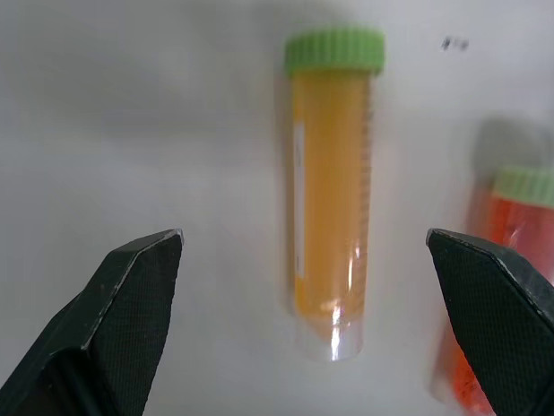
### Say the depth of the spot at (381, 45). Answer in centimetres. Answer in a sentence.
From the viewpoint of this photo, the spot at (381, 45) is 12.4 cm away.

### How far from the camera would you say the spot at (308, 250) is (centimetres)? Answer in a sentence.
From the look of it, the spot at (308, 250) is 13.7 cm from the camera.

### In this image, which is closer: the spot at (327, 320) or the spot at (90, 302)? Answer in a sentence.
Of the spot at (327, 320) and the spot at (90, 302), nearest the camera position is the spot at (90, 302).

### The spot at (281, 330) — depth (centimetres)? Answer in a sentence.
The spot at (281, 330) has a depth from the camera of 15.5 cm.

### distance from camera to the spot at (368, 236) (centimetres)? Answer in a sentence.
Along the camera's viewing axis, the spot at (368, 236) is 14.7 cm out.

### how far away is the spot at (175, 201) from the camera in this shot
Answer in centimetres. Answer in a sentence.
In this image, the depth of the spot at (175, 201) is roughly 14.3 cm.

